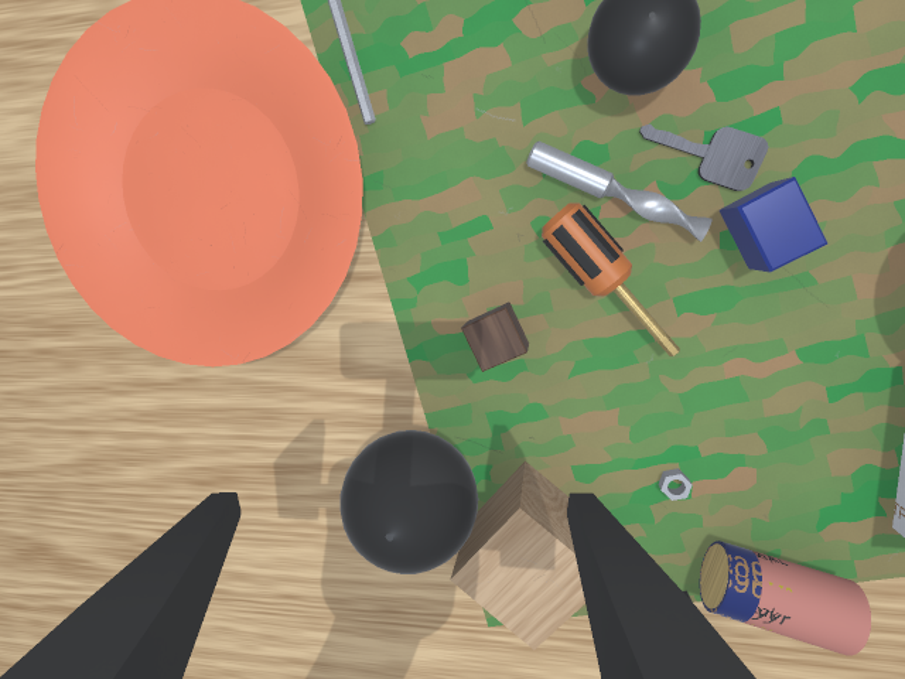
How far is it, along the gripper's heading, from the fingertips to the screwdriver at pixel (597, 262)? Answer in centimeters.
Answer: 11.6 cm.
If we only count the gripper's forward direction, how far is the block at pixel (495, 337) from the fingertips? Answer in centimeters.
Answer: Looks like 11.4 cm.
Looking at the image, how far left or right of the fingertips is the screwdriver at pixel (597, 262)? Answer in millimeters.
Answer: 77 mm to the right or so.
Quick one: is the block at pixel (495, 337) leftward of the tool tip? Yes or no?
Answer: no
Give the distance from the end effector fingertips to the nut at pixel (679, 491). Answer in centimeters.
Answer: It measures 17.9 cm.
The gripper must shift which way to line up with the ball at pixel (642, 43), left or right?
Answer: Right, I think.
